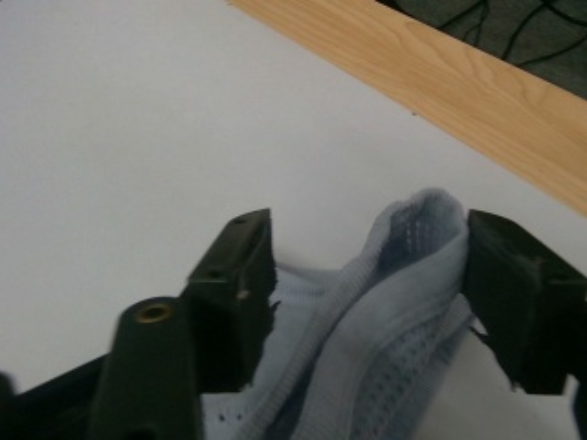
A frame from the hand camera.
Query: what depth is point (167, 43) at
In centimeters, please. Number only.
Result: 33.2
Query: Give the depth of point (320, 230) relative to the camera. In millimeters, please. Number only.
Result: 219
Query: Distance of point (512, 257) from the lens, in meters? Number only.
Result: 0.074
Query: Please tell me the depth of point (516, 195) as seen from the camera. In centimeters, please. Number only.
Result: 20.8
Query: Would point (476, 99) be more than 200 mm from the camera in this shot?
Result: Yep
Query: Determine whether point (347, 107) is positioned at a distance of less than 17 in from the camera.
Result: Yep
